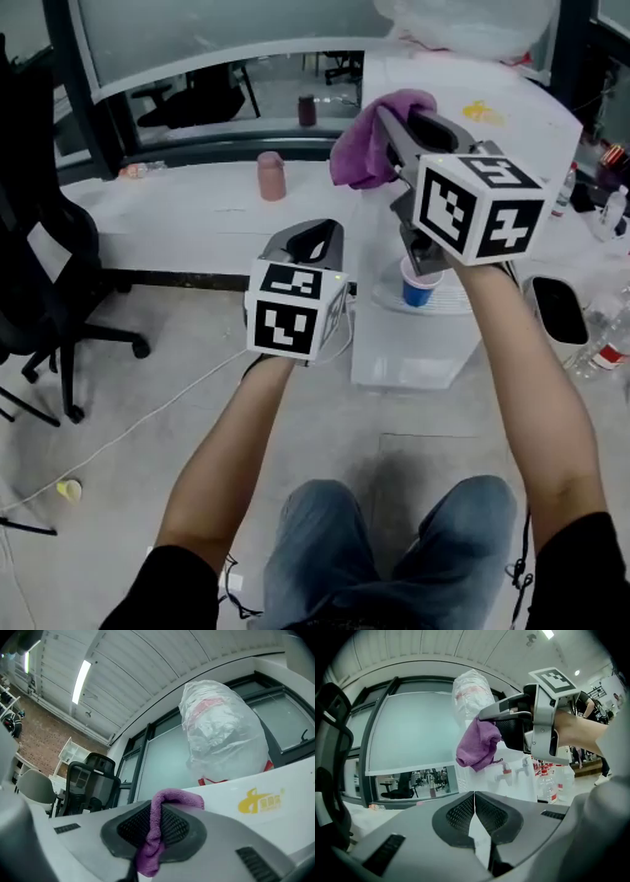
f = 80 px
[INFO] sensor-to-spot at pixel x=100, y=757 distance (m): 0.672
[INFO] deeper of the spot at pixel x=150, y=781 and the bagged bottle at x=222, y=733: spot at pixel x=150, y=781
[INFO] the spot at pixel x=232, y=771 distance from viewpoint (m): 0.137
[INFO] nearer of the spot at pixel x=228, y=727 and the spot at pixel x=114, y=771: spot at pixel x=228, y=727
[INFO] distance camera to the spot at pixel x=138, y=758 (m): 1.505
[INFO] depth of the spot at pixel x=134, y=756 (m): 1.866
